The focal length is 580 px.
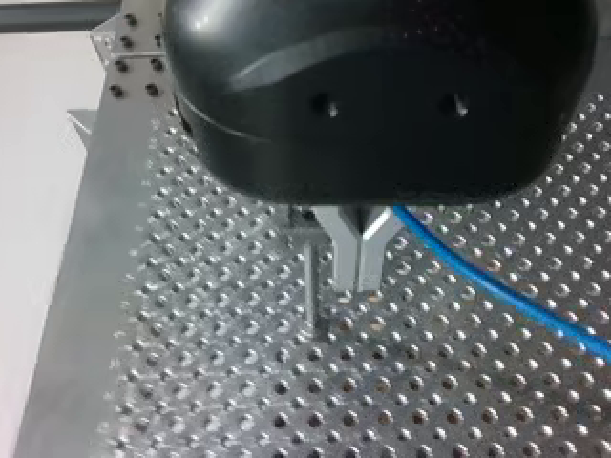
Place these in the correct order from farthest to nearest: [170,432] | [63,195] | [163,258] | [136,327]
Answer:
[63,195]
[163,258]
[136,327]
[170,432]

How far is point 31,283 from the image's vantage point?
420 millimetres

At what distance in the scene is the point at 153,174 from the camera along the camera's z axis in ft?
1.44

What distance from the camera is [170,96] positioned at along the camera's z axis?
48.2 centimetres

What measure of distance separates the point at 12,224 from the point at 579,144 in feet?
1.43

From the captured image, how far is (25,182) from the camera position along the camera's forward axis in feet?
1.55

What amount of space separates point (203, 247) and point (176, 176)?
6.8cm

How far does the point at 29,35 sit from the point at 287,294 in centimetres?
41.2

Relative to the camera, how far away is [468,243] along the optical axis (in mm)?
394

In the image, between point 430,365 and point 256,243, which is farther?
point 256,243

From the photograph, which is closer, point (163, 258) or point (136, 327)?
point (136, 327)

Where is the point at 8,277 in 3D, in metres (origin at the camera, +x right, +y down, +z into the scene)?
(-0.214, 0.035, 0.423)

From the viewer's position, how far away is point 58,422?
33.9 cm

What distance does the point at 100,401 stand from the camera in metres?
0.34

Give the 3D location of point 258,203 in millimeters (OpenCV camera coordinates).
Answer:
(-34, -19, 420)

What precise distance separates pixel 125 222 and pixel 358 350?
0.19 meters

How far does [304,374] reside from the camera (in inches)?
13.74

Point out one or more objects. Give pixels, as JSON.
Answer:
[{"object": "blue cable", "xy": [524, 306]}]
